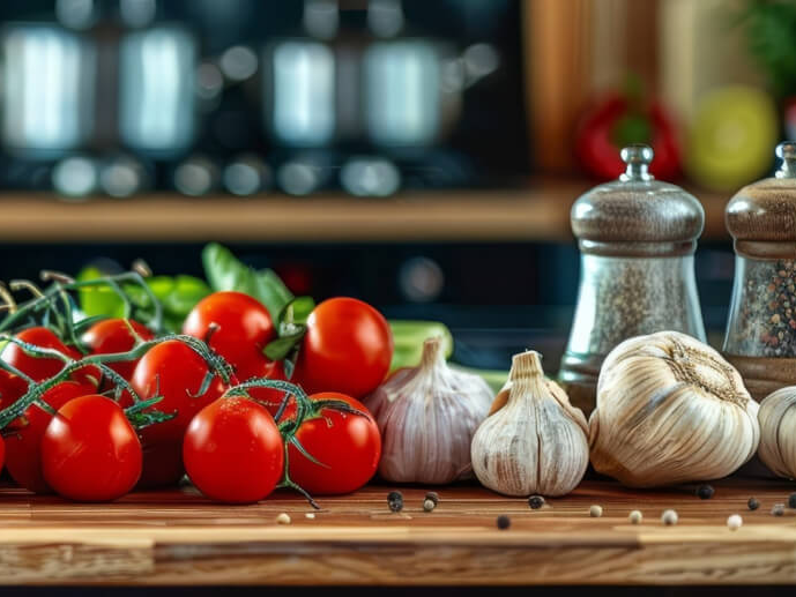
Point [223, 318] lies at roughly 97.4 centimeters from the camera.
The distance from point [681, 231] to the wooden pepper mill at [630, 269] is 2.8 centimeters.
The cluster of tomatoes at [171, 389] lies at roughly 93.4 centimeters from the camera.
